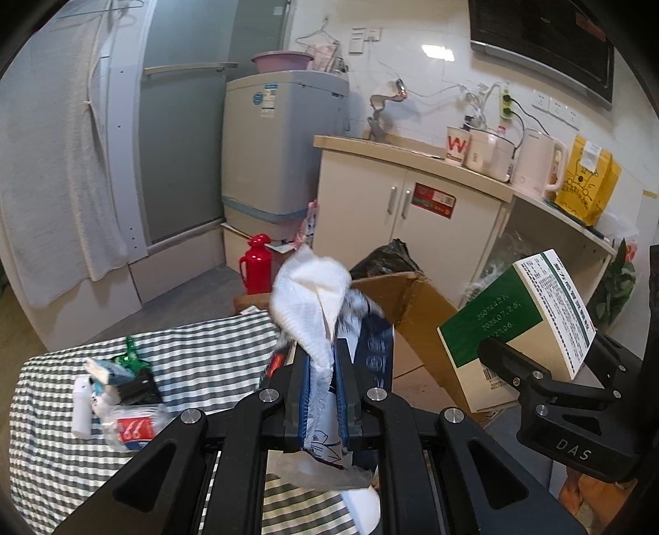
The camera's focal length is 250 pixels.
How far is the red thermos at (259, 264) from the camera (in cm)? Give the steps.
Actual size ≈ 14.8 cm
Opposite edges: (239, 264), (272, 264)
Size in pixels = 272 - 239 = 33 px
Depth = focal length * actual size / size in pixels = 250 * 14.8 / 33 = 112.1 cm
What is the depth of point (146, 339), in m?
0.355
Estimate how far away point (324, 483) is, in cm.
9.6
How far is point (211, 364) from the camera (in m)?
0.345
